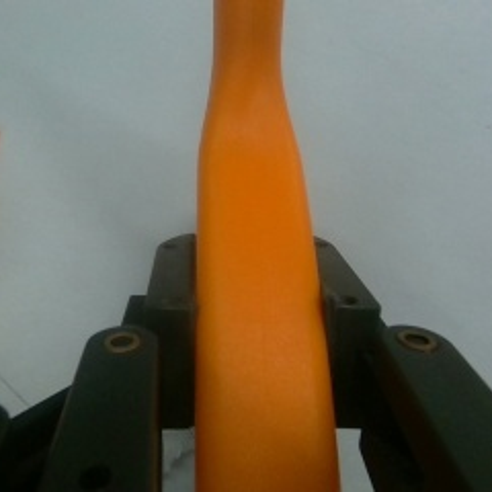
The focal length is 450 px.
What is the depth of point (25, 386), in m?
0.145
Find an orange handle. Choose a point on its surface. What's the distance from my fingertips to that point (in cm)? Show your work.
Where the fingertips would meet: pixel (237, 271), depth ~ 11.2 cm
Orange handle: pixel (265, 394), depth ~ 7.2 cm
Ahead = object depth - fingertip depth = 7.2 - 11.2 = -4.0 cm
Right of the fingertips ~ 0.1 cm
Down from the fingertips ~ 1.7 cm
Total distance = sqrt(ahead**2 + right**2 + down**2) = sqrt((-4.0)**2 + 0.1**2 + 1.7**2) = 4.3 cm
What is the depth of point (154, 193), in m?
0.182
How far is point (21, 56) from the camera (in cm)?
22.4
